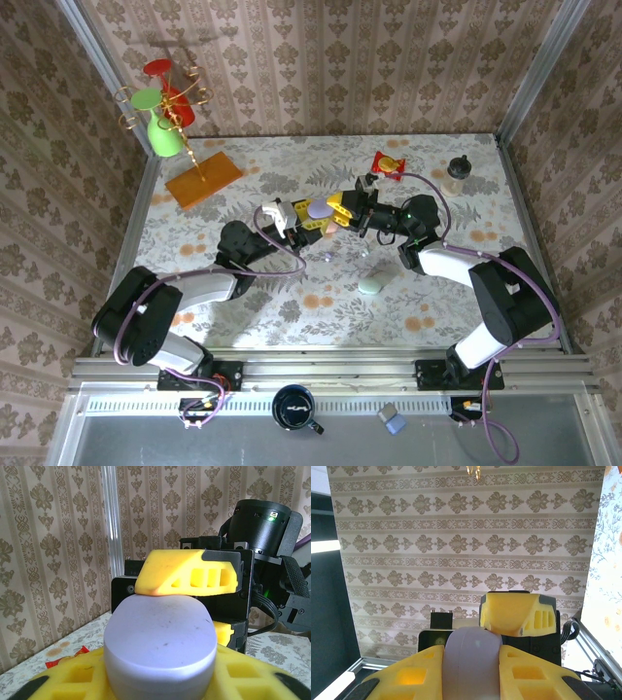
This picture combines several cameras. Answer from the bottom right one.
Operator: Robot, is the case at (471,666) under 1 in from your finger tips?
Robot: yep
